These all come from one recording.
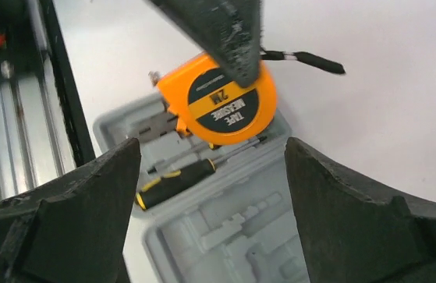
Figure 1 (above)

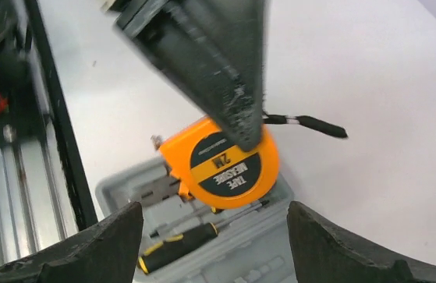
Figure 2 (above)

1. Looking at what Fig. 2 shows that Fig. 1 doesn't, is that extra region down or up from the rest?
Up.
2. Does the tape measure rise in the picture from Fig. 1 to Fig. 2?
No.
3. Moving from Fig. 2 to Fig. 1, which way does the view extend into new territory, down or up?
Down.
